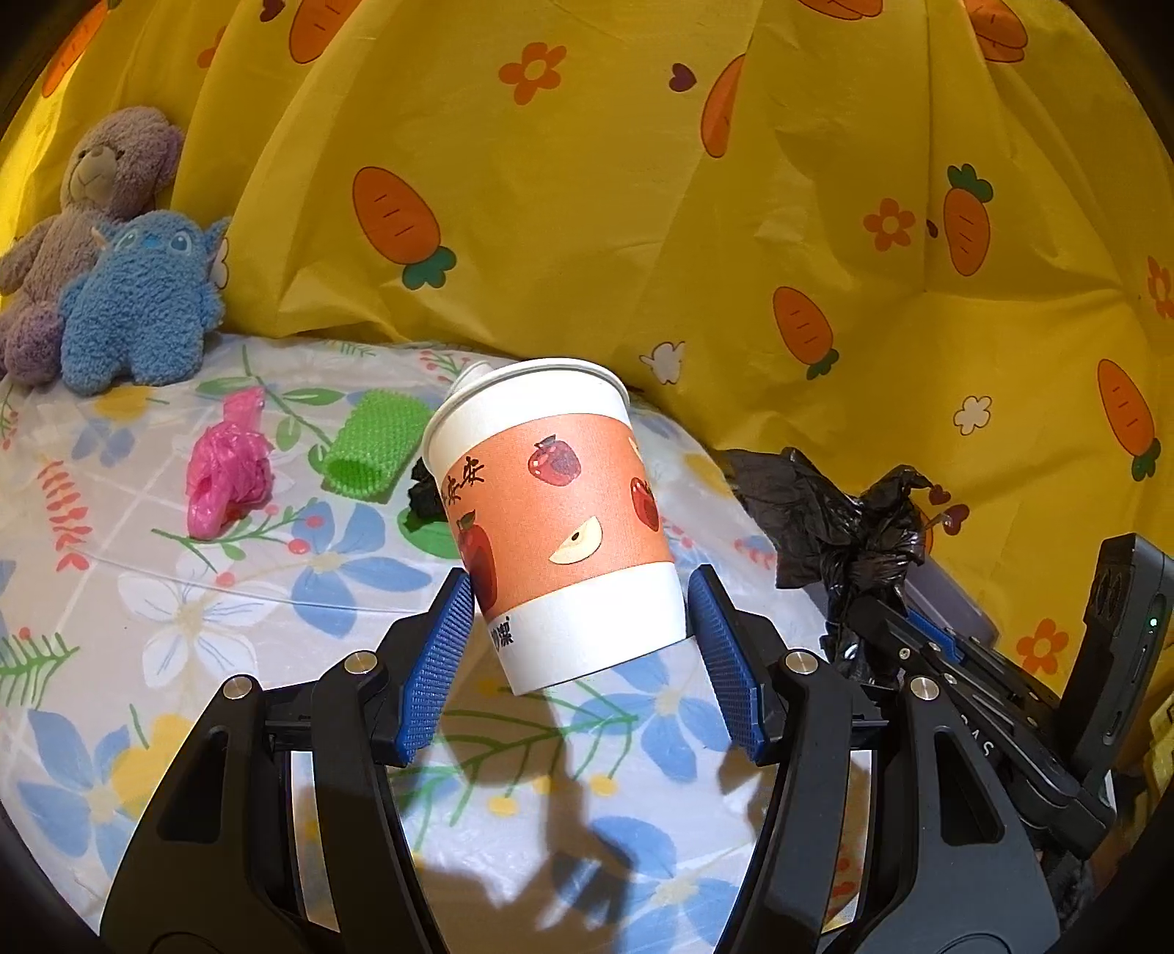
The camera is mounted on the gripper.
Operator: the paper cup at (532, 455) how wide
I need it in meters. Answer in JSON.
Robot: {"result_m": 0.051}
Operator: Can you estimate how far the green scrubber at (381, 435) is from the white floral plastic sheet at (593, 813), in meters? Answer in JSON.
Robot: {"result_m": 0.271}
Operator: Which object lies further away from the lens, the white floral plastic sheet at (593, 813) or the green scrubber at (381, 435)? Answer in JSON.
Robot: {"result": "green scrubber"}
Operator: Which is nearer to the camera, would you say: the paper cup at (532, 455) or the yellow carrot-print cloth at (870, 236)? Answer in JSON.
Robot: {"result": "paper cup"}
